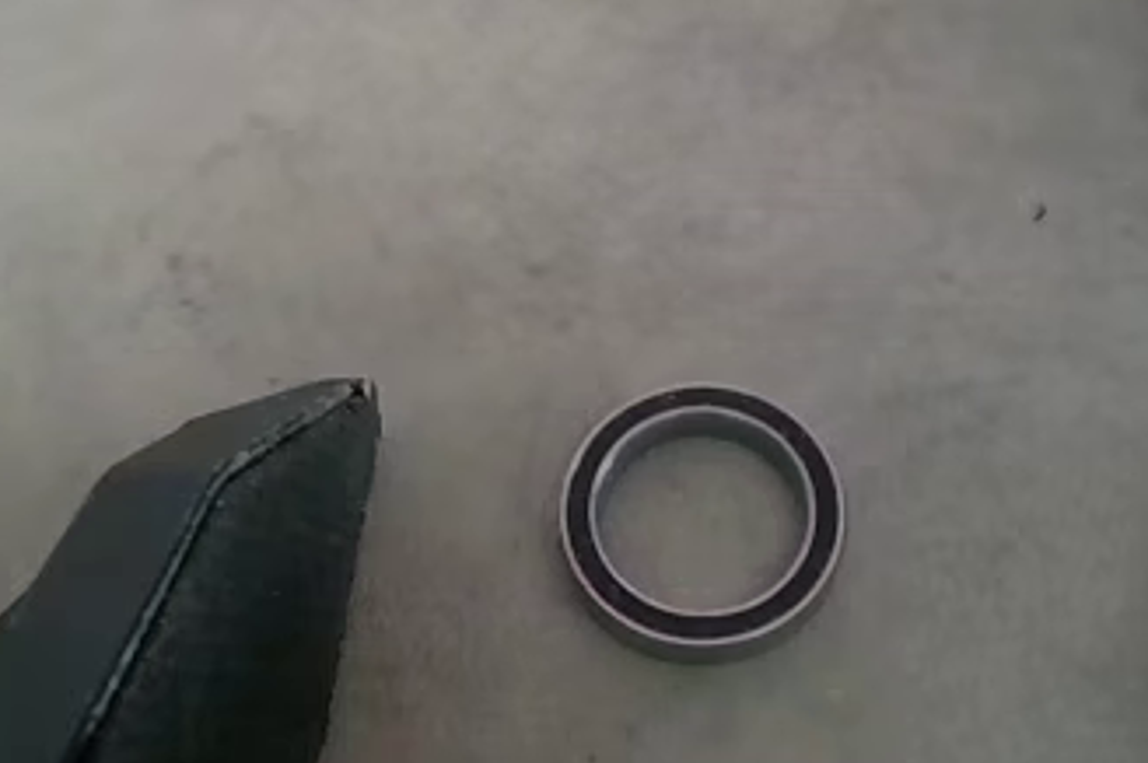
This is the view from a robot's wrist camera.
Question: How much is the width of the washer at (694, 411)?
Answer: About 2.0 centimeters across.

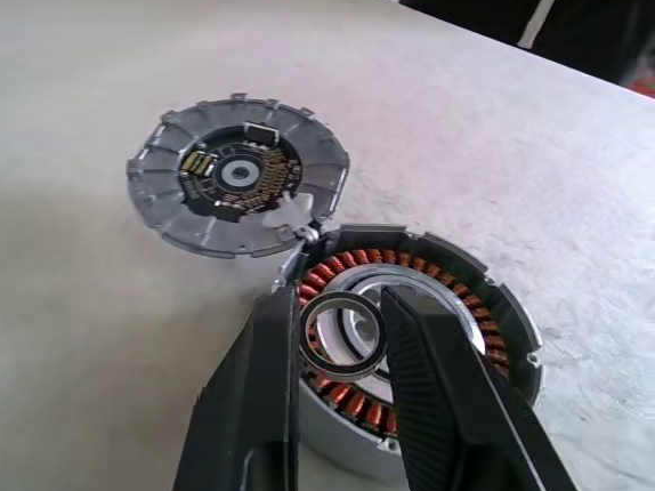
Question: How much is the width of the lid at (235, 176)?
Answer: About 8.7 centimeters across.

